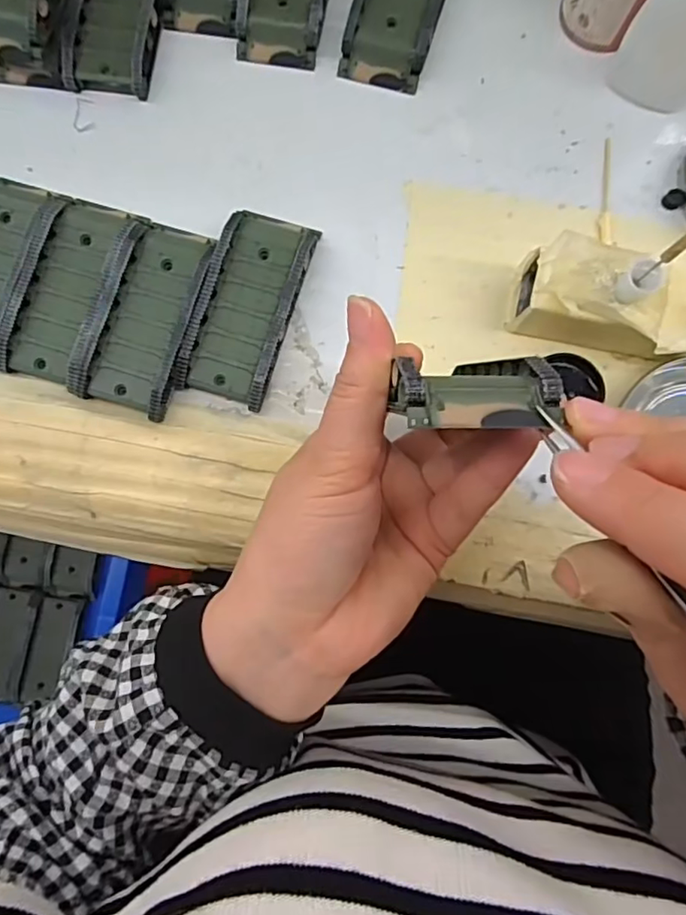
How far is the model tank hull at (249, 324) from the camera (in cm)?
27.8
